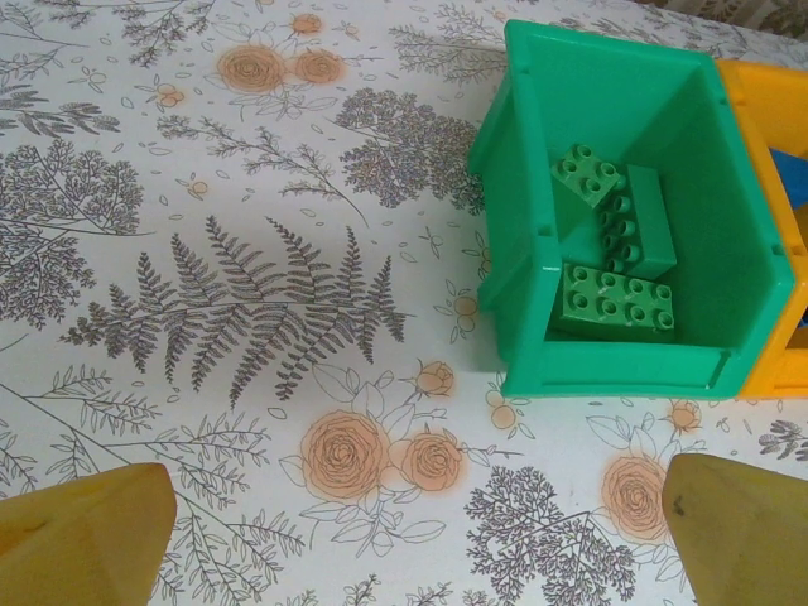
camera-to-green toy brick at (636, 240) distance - 26.8 centimeters
